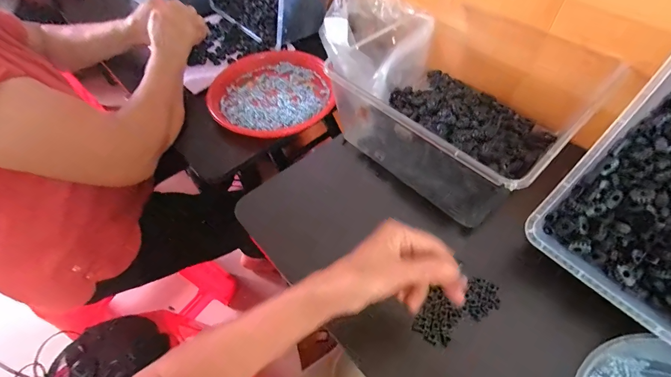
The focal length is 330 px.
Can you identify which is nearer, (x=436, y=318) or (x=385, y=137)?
(x=436, y=318)

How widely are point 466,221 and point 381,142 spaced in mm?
169

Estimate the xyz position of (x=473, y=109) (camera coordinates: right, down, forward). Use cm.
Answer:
(21.8, -12.5, 52.4)

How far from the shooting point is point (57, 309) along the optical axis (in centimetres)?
65.1

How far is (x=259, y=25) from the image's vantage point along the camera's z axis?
2.383ft

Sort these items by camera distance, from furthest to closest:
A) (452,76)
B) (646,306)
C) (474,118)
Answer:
(452,76) → (474,118) → (646,306)

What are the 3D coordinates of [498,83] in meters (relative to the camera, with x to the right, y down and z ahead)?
(0.294, -0.189, 0.596)

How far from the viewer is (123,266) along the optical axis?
643 millimetres

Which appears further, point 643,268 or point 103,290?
point 103,290

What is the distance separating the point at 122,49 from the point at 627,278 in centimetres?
97.9

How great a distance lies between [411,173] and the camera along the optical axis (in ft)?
1.619

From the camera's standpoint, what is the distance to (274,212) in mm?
551

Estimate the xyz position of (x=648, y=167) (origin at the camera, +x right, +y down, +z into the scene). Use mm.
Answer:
(342, -23, 362)

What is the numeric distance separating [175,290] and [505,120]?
1170 mm

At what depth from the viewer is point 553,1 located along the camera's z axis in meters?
0.475

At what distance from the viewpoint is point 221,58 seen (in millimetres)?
769

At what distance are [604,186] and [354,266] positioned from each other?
1.007 ft

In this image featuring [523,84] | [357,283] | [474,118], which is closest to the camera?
[357,283]

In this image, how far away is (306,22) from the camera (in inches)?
29.09

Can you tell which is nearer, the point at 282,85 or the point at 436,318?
the point at 436,318

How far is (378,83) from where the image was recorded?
58.1 centimetres

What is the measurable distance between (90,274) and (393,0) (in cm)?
77.4

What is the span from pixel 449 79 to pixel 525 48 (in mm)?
137
